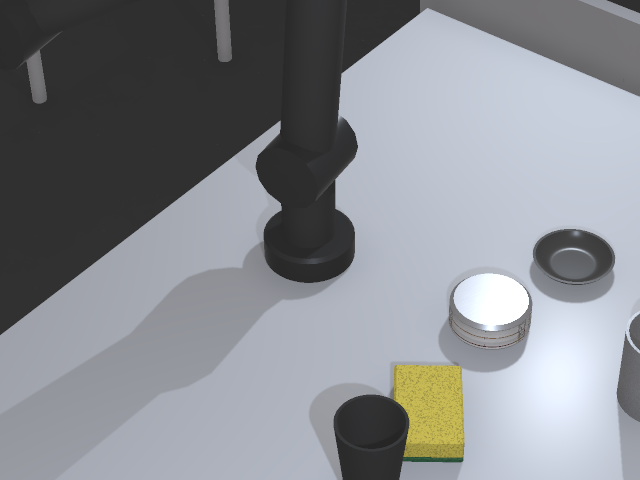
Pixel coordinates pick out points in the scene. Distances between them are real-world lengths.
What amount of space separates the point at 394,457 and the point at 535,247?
1.285 ft

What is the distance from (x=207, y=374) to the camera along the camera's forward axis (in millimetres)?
1695

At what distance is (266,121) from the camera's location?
10.549ft

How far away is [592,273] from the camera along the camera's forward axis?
1.792 meters

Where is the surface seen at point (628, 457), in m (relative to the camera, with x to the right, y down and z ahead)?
(0.296, 0.208, 1.604)

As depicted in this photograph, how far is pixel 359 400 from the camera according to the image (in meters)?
1.534

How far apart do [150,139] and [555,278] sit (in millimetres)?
1539

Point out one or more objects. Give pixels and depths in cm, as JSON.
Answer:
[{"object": "bowl", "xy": [573, 256], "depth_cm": 181.2}]

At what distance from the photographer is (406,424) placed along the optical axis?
4.946 feet

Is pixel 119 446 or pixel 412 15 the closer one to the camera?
pixel 119 446

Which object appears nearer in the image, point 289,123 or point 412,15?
point 289,123

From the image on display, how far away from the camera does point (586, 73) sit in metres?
2.065

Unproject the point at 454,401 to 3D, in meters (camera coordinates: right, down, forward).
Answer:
(0.130, 0.157, 1.622)

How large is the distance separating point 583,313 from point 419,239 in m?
0.205

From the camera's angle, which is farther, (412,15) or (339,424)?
(412,15)

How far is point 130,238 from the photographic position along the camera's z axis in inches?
72.91

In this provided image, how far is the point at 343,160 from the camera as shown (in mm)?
1727

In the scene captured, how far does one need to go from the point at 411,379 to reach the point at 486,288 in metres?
0.148
